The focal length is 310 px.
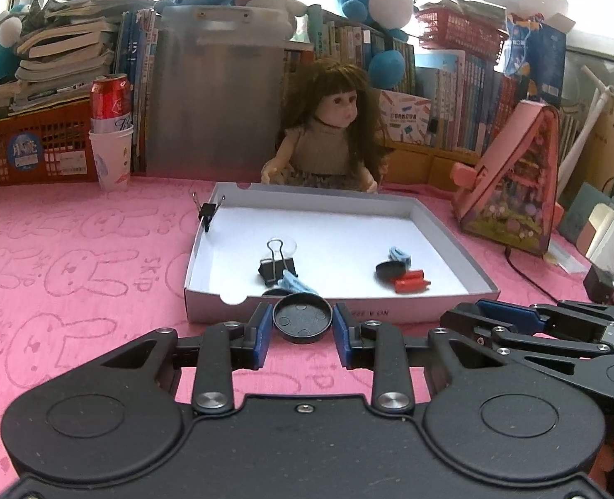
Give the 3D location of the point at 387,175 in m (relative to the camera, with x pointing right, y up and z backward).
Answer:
(0.157, 0.144, -0.580)

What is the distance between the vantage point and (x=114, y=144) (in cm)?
38.0

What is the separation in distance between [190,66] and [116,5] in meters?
0.19

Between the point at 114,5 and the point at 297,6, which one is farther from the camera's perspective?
the point at 297,6

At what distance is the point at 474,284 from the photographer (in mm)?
316

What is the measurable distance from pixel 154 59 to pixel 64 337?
44.7 centimetres

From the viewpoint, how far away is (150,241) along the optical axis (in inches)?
12.65

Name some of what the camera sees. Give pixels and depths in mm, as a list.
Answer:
- black round cap (302, 317): 162 mm
- doll (331, 139): 454 mm
- paper cup (111, 131): 367 mm
- small binder clip (207, 213): 323 mm
- light blue clip (295, 284): 277 mm
- shallow white box lid (389, 307): 252 mm

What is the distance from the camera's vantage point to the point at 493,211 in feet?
1.44

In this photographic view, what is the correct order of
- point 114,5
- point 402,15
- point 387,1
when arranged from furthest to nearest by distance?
point 402,15 > point 387,1 > point 114,5

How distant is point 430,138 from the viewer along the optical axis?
0.56 metres

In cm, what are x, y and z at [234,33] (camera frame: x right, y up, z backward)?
(-12.3, 36.2, -41.8)

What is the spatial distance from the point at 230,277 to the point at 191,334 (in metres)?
0.08

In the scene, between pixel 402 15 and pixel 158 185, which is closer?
pixel 158 185

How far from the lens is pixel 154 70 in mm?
410

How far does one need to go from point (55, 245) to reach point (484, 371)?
0.40 metres

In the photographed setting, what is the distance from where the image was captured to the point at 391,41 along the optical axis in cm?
49.2

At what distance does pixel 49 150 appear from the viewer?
0.40m
